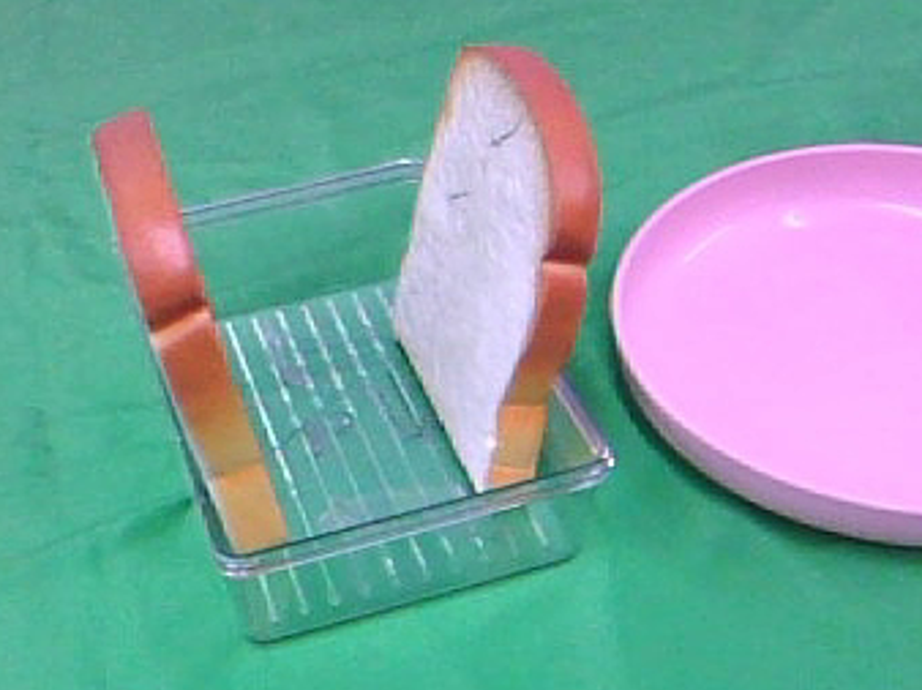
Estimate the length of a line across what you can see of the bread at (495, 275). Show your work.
Actual size ≈ 13.8 cm
Edges: (455, 448), (545, 63)
Size in pixels = √((545 - 455)² + (448 - 63)²) = 395 px
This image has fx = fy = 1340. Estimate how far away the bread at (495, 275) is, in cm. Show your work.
Distance from the camera = focal length · actual size / size in pixels = 1340 · 13.8 / 395 = 46.8 cm
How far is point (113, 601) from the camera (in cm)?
46.9
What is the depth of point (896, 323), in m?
0.532
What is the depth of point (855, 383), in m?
0.512
